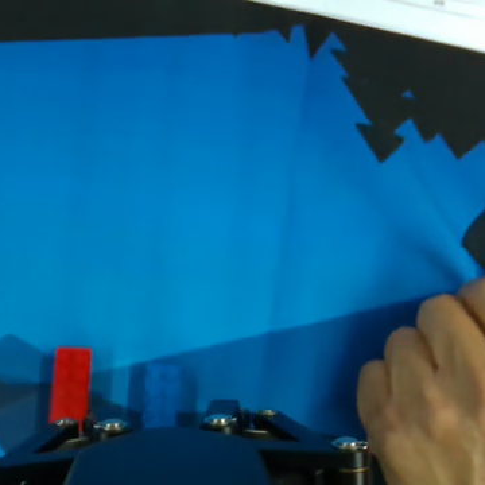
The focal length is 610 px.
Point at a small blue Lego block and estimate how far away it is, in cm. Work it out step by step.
Position in the image: (162, 384)
Edges: (143, 396), (179, 396)
Span in the image = 179 - 143 = 36 px
True span ≈ 1.7 cm
Distance from the camera = focal length × true span / span in the image = 610 × 1.7 / 36 = 28.8 cm
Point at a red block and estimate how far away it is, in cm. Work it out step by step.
Position in the image: (73, 364)
Edges: (53, 384), (89, 386)
Span in the image = √((89 - 53)² + (386 - 384)²) = 36 px
True span ≈ 1.7 cm
Distance from the camera = focal length × true span / span in the image = 610 × 1.7 / 36 = 28.8 cm
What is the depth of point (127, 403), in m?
0.289
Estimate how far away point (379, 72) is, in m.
0.308
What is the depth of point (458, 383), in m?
0.253
